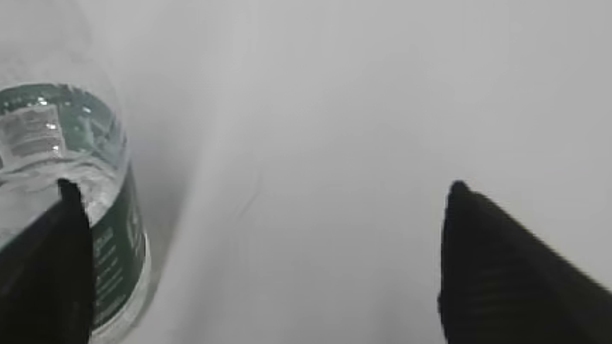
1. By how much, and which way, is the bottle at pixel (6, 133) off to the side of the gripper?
68 mm left
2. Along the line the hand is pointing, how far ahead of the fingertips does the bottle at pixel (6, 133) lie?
64 mm
